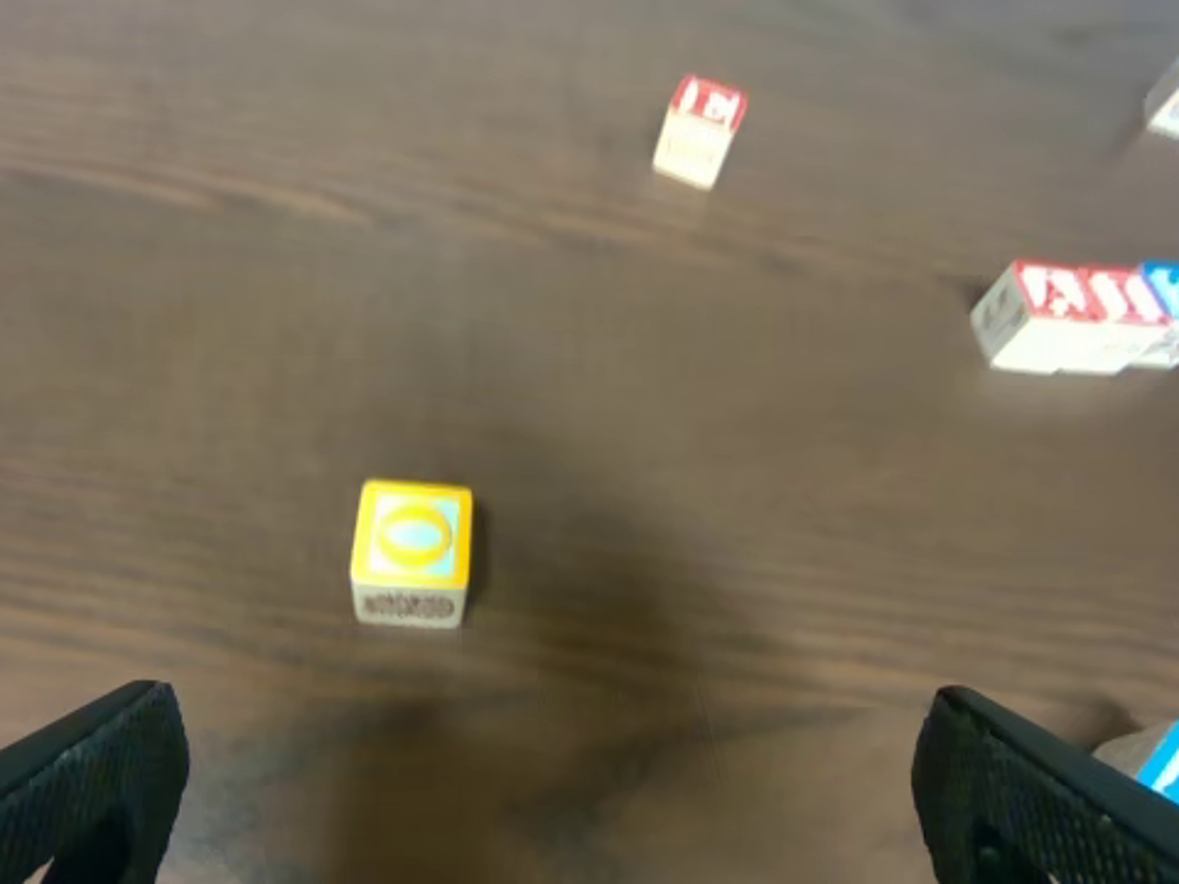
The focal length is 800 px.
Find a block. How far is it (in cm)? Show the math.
Location: (416, 516)
Edges: (406, 623), (416, 484)
Span in the image = sqrt((416 - 406)**2 + (623 - 484)**2) = 139 px
True span ~ 3.9 cm
Depth = focal length * true span / span in the image = 800 * 3.9 / 139 = 22.4 cm
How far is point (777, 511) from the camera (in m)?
0.27
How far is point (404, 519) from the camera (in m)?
0.21
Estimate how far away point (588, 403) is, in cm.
28.2
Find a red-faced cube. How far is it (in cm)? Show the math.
Location: (1064, 317)
Edges: (1069, 266), (1069, 372)
Span in the image = 372 - 266 = 106 px
True span ~ 4.2 cm
Depth = focal length * true span / span in the image = 800 * 4.2 / 106 = 31.7 cm
